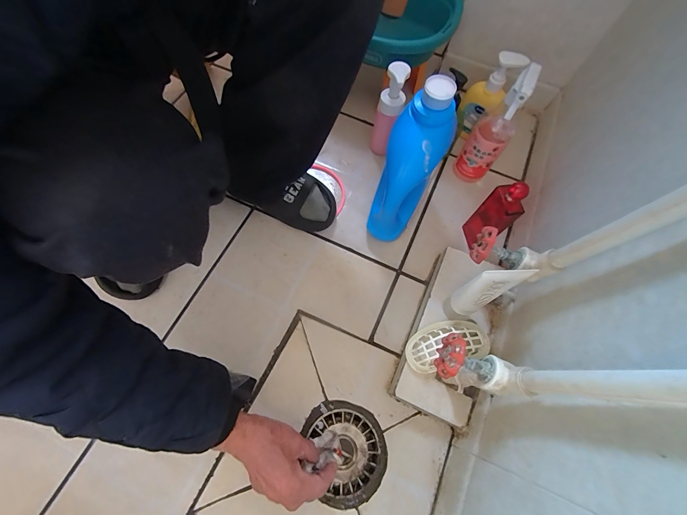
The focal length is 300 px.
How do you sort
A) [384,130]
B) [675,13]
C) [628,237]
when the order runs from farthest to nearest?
[384,130]
[675,13]
[628,237]

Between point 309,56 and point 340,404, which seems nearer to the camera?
point 309,56

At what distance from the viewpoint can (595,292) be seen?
301mm

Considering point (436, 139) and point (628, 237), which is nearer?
point (628, 237)

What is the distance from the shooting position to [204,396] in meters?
0.336

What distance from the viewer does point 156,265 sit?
22.5cm

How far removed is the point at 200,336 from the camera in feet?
1.640

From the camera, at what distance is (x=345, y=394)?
47.7 centimetres

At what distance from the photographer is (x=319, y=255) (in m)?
0.561

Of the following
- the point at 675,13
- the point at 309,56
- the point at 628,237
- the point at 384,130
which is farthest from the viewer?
the point at 384,130

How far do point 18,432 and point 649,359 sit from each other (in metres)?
0.745

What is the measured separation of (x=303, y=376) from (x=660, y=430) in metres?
0.404

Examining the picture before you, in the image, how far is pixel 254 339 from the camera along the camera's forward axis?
1.634ft

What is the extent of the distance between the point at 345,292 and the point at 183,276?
0.283 meters

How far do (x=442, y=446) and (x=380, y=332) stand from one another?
18.6 cm

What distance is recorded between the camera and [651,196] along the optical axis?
0.297m

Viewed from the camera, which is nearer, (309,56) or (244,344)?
(309,56)

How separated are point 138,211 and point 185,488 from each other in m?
0.421

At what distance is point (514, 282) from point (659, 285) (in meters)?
0.130

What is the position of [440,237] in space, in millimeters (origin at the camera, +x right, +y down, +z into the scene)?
(186, -39, 586)

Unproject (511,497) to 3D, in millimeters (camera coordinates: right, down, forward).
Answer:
(162, 232, 294)

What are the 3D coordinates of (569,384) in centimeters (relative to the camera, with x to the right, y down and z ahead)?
(18.0, 10.1, 24.3)

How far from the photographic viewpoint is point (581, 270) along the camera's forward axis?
1.096 ft
